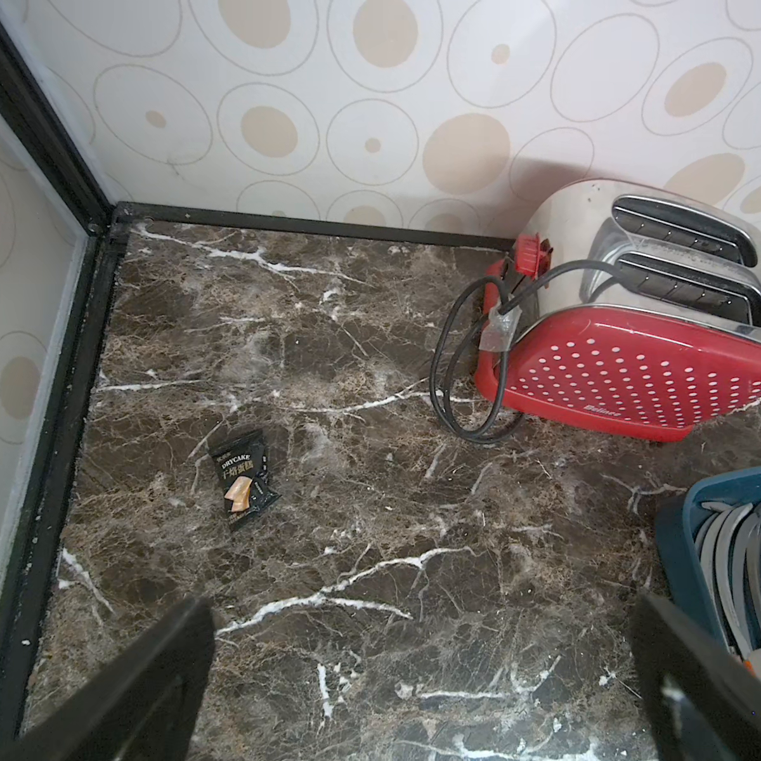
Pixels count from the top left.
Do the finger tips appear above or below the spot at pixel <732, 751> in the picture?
Above.
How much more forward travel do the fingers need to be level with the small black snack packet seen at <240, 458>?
Roughly 27.3 cm.
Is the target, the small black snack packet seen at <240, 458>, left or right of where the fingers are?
Left.
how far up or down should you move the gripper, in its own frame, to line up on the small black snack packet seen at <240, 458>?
Down by 16.1 cm.
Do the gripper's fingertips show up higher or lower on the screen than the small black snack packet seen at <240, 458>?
Lower.
